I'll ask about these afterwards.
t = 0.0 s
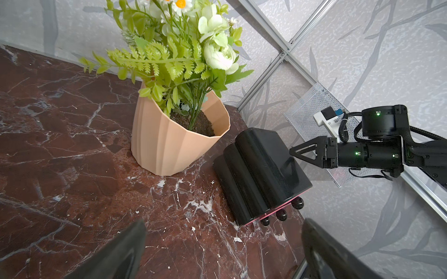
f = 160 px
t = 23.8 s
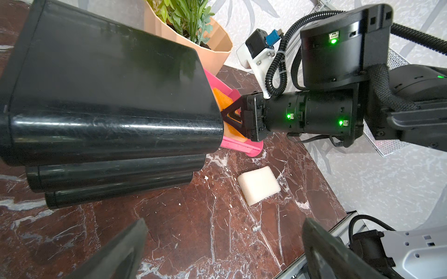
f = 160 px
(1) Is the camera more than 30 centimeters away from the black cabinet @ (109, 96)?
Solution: no
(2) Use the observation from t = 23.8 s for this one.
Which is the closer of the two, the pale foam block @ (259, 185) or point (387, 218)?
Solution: pale foam block @ (259, 185)
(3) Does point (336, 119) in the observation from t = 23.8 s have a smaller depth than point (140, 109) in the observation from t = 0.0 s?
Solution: yes
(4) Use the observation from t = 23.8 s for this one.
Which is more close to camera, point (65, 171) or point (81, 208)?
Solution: point (65, 171)
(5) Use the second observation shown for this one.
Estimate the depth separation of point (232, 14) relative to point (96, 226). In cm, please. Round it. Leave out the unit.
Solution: 38
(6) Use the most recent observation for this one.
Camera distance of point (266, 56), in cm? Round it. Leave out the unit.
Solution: 22
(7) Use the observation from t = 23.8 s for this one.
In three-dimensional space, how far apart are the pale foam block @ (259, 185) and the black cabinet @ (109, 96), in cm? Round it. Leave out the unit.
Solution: 35
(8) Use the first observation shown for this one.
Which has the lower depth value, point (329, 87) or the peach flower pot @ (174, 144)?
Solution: peach flower pot @ (174, 144)
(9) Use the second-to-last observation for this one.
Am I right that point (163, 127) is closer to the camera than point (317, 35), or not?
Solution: yes
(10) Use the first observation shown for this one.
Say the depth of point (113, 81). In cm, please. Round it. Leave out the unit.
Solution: 47
